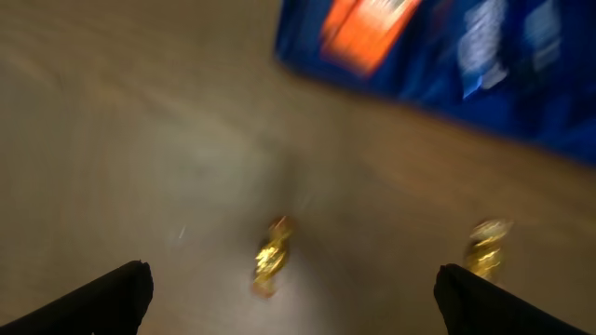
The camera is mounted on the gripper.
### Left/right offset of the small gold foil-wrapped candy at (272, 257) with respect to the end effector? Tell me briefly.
0.8 inches left, approximately.

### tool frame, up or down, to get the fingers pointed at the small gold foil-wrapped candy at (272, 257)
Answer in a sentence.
It's down in the gripper's frame.

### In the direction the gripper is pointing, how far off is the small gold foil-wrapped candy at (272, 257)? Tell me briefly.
Around 4.0 inches forward.

